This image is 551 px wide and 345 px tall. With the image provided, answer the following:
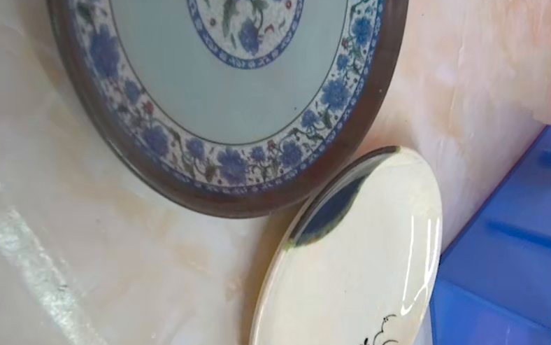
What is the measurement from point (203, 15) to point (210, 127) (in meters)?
0.04

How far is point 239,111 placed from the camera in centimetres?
17.6

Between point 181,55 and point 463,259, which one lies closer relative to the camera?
point 181,55

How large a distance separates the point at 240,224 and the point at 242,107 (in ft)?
0.15

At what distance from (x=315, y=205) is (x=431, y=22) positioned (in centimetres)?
13.0

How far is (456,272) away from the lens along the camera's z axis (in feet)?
1.04

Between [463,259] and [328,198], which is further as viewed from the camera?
[463,259]

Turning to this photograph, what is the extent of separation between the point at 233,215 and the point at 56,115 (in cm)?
6.3

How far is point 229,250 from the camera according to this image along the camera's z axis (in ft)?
0.64

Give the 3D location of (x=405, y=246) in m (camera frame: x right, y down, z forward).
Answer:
(0.077, 0.041, 0.276)

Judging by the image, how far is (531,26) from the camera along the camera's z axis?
35.4 cm

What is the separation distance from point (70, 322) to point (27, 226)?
35 mm

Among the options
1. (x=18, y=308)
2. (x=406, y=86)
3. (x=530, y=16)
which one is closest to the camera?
(x=18, y=308)

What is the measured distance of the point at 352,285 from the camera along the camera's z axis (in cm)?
25.8

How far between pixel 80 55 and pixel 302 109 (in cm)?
9.5

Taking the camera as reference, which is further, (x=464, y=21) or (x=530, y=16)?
(x=530, y=16)

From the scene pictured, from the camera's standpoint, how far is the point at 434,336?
0.35m

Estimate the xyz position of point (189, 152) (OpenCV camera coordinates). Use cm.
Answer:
(-2.9, -0.6, 15.9)

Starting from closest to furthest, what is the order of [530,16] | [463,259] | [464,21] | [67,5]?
1. [67,5]
2. [464,21]
3. [463,259]
4. [530,16]

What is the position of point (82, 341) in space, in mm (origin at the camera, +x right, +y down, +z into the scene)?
(-64, 52, 158)

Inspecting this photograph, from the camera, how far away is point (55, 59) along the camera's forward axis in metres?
0.13

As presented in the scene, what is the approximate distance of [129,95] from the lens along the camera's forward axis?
14.1cm

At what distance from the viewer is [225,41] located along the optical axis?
0.17 m
